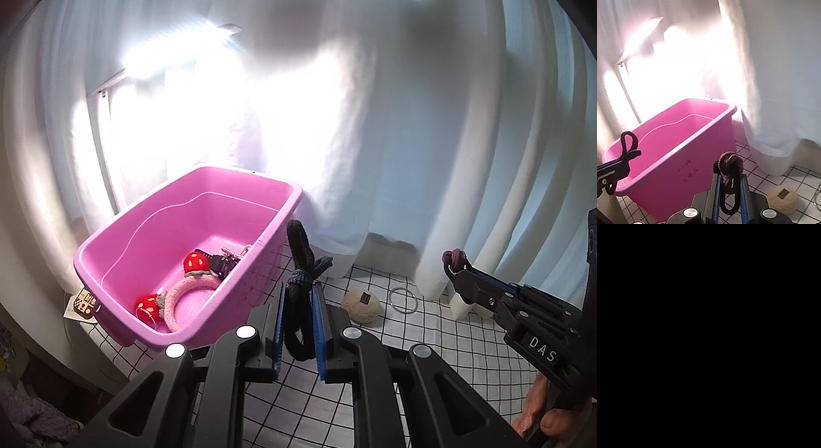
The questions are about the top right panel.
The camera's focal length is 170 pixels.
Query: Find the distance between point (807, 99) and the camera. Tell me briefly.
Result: Around 33.9 cm.
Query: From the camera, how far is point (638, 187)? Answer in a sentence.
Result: It's about 27.9 cm away.
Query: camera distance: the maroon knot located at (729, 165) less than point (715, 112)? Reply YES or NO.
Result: YES
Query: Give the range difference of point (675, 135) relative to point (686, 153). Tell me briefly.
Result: 24.2 cm, approximately.
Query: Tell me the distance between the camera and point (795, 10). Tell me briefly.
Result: Looks like 25.6 cm.
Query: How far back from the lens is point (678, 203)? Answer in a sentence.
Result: The depth is 37.5 cm.
